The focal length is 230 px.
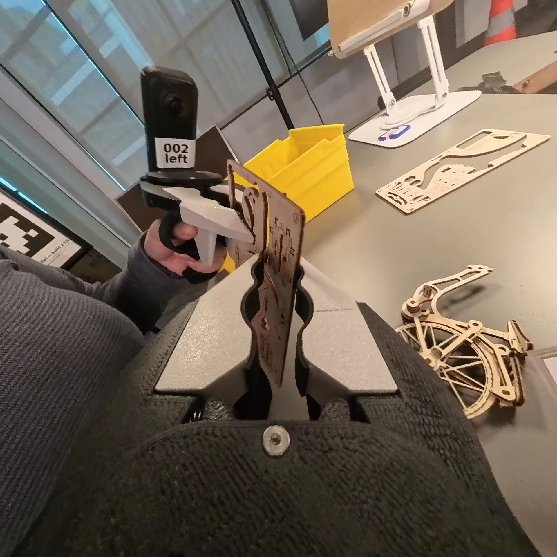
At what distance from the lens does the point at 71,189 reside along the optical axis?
96.70 inches

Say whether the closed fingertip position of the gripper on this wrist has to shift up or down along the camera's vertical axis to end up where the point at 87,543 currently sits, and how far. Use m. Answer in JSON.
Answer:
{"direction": "down", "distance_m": 0.057}

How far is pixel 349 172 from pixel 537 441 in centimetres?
37.2

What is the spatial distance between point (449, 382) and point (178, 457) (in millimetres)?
172

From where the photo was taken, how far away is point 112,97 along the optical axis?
90.43 inches

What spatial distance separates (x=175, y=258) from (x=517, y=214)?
0.344 m

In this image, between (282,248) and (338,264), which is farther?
(338,264)

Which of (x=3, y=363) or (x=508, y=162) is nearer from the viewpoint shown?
(x=3, y=363)

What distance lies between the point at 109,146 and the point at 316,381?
342.9 cm

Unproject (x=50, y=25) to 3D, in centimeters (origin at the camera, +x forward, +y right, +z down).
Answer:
(197.4, -192.7, -214.0)

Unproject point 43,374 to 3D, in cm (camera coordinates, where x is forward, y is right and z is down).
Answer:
(18.1, -18.3, 7.5)

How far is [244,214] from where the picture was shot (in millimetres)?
158

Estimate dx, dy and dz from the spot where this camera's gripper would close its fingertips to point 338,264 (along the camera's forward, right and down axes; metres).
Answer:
(0.149, 0.078, -0.005)

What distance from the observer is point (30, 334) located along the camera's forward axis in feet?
0.632

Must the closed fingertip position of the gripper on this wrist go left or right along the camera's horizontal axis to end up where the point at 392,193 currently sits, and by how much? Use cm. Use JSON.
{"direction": "right", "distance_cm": 16.6}

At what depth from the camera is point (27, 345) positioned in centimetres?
18.6

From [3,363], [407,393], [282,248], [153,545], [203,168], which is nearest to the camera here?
[153,545]

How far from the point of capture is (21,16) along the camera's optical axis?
193.2cm

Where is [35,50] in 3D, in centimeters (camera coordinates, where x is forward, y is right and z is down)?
(205.8, -214.3, -200.5)

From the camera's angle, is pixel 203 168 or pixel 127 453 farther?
pixel 203 168

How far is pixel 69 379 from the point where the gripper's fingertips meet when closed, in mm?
200

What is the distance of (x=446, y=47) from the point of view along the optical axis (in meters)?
1.173

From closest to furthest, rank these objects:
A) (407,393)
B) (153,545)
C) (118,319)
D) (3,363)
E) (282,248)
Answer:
(153,545)
(407,393)
(282,248)
(3,363)
(118,319)

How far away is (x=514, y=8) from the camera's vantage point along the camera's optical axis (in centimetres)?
92.9

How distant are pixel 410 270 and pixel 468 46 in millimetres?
1704

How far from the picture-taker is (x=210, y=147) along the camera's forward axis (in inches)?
98.51

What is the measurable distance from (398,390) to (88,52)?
11.067 ft
